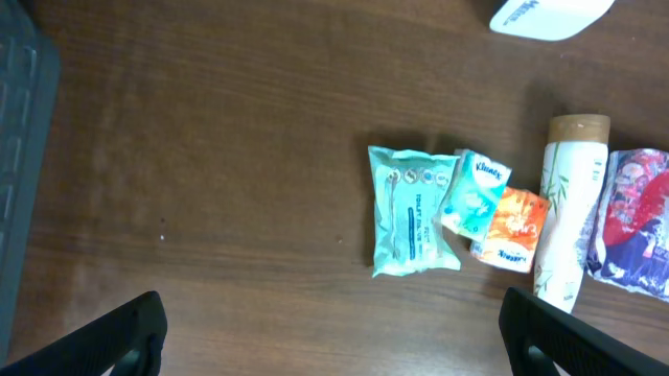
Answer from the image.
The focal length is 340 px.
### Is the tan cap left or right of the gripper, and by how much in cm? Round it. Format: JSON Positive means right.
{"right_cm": 22}

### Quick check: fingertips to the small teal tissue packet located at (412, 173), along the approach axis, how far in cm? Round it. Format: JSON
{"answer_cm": 21}

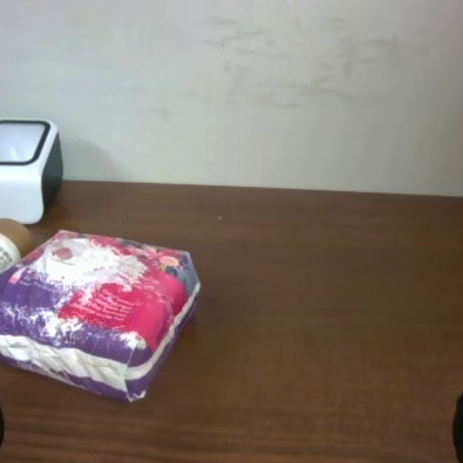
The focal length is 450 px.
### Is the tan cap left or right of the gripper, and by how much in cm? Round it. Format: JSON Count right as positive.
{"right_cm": -20}

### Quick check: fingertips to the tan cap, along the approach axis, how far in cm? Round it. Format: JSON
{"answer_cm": 30}

